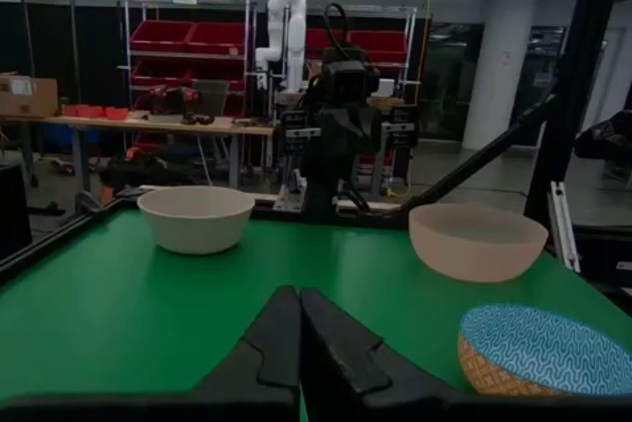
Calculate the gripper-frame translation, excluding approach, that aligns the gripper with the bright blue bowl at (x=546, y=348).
right: 0.214 m and down: 0.148 m
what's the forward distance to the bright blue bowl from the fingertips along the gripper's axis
0.196 m
